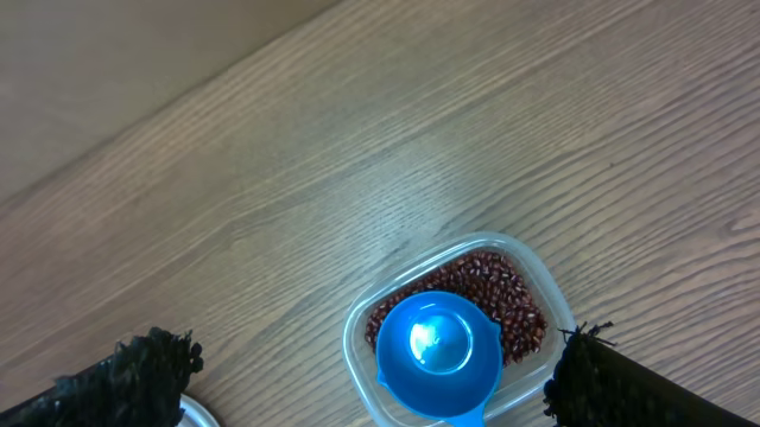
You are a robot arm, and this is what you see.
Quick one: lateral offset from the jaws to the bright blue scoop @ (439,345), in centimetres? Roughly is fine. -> 5cm to the right.
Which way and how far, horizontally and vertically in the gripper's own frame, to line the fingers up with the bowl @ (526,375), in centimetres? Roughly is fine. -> 10cm to the right, then 15cm down.
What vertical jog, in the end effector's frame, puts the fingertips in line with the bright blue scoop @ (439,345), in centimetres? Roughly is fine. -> 15cm down.
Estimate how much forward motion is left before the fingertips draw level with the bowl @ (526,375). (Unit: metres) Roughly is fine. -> 0.13m.
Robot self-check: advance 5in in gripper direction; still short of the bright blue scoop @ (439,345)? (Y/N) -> Y.
